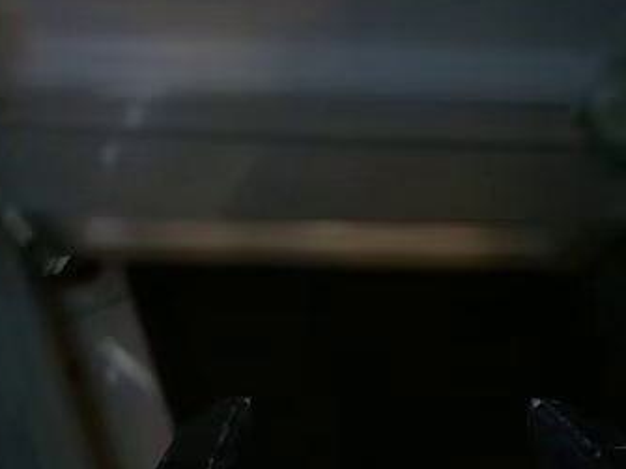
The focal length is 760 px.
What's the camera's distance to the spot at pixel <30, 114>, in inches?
15.8 in.
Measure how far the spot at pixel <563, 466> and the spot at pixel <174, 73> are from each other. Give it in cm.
34.8 cm.
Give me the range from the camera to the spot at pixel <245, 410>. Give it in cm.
10.5 cm.
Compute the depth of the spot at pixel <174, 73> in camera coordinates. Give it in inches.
16.0 in.
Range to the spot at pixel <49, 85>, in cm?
40.4 cm.
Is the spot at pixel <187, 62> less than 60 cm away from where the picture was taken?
Yep.
